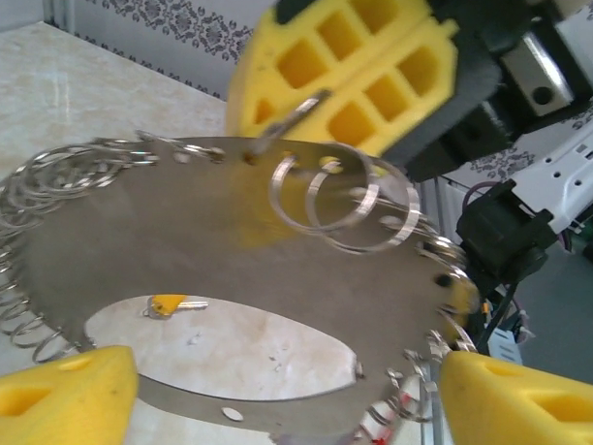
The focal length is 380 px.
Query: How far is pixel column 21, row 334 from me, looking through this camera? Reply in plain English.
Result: Pixel column 21, row 334 appears at a camera distance of 27.0 cm.
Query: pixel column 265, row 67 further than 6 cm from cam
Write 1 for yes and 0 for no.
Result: 1
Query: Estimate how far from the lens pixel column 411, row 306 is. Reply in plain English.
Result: Relative to the camera, pixel column 411, row 306 sits at a depth of 9.6 cm.
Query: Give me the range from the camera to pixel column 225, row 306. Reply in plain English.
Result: Pixel column 225, row 306 lies at roughly 35.9 cm from the camera.
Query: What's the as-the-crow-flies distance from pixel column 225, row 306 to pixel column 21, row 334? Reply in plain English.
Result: The distance of pixel column 225, row 306 from pixel column 21, row 334 is about 16.1 cm.
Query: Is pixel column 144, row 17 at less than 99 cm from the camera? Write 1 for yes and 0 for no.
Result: 1
